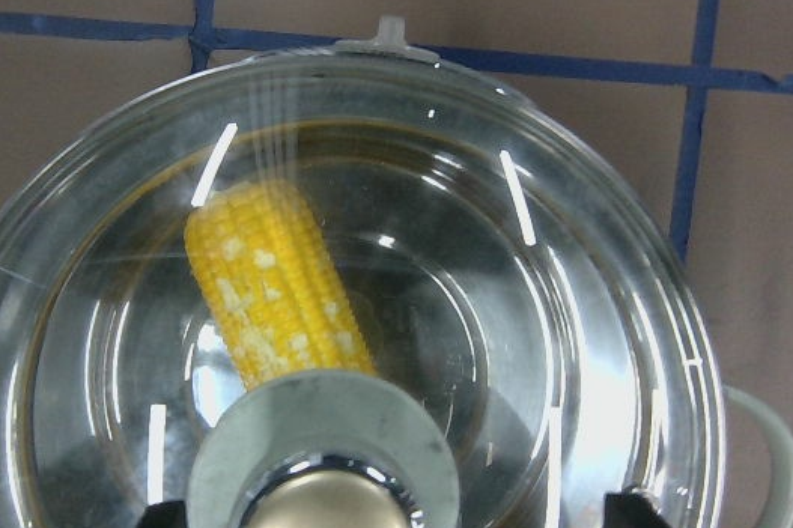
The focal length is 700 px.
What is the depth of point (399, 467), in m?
0.165
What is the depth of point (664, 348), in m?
0.234
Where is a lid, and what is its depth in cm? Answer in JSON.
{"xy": [351, 208], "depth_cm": 26.5}
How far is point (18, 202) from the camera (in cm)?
21.9
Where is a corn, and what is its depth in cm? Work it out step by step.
Pixel: (264, 268)
Opposite edges: (213, 315), (333, 266)
Size in the image = sqrt((333 - 213)**2 + (315 - 266)**2) = 130 px
Real size ~ 4.7 cm
Depth = focal length * real size / size in the image = 700 * 4.7 / 130 = 25.3 cm
